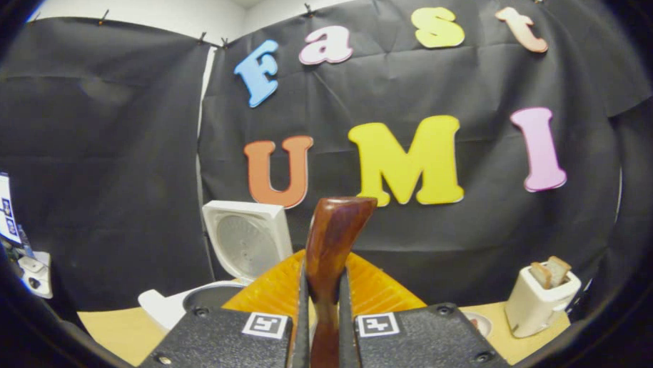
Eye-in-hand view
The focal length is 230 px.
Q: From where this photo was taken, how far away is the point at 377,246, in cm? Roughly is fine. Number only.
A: 72
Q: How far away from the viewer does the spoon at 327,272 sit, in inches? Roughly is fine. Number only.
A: 4
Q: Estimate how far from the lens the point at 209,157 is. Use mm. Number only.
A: 1002
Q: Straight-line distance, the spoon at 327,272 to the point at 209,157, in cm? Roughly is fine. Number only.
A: 108
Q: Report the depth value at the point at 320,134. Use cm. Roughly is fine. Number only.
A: 79
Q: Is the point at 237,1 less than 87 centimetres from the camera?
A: no
